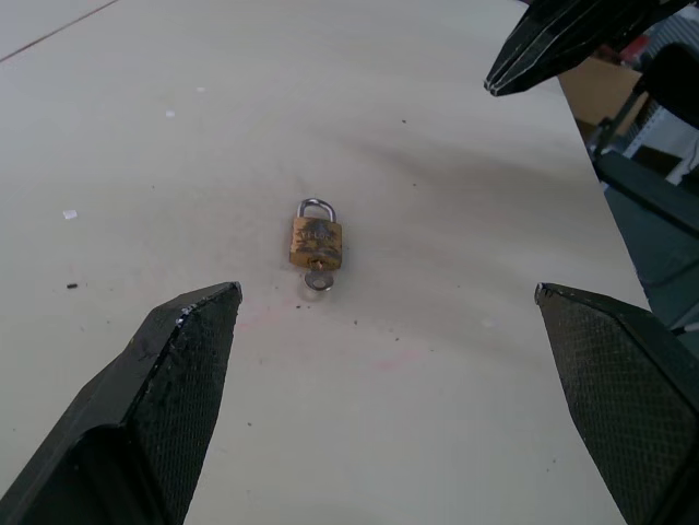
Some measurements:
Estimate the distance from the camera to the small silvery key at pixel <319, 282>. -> I'd say 185 mm.
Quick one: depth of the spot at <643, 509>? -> Close to 65 mm.
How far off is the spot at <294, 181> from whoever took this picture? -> Its depth is about 225 mm.
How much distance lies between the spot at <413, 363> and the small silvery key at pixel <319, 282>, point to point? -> I'd say 51 mm.
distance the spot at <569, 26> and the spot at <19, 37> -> About 291 mm.
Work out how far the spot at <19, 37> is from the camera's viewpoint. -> 249 mm or so.
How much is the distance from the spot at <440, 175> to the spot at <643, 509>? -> ~217 mm
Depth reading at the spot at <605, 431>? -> I'd estimate 75 mm.
